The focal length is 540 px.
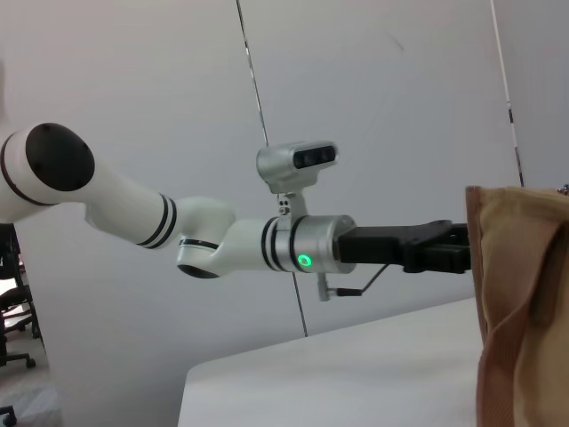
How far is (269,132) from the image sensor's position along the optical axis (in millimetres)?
848

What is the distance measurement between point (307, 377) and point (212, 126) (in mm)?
401

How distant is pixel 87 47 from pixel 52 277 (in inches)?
13.87

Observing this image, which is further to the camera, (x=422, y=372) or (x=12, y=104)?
(x=12, y=104)

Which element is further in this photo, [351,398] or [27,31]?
[27,31]

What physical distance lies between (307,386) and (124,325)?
33.3 centimetres

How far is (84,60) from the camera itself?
81.1cm

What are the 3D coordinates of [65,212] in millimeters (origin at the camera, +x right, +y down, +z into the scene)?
(-343, -4, 827)

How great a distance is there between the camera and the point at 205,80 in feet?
2.730

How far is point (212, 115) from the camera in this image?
83.7 centimetres

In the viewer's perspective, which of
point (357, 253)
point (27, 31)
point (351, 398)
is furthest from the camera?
point (27, 31)

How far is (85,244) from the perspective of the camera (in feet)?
2.732

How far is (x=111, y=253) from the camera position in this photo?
838 millimetres

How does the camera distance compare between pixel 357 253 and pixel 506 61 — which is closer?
pixel 357 253

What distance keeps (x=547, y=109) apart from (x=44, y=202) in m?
0.702

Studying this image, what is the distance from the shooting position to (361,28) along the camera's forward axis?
0.851 m

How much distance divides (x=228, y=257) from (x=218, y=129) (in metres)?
0.320

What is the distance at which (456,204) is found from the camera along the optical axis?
890 mm

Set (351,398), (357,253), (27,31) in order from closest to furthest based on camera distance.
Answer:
(357,253) < (351,398) < (27,31)

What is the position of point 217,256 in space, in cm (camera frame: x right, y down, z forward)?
(-8.0, 4.6, 58.5)

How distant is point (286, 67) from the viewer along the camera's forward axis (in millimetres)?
843

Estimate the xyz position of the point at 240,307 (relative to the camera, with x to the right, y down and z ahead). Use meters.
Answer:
(-0.080, 0.149, 0.865)

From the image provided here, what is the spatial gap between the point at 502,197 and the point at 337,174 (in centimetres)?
51.4
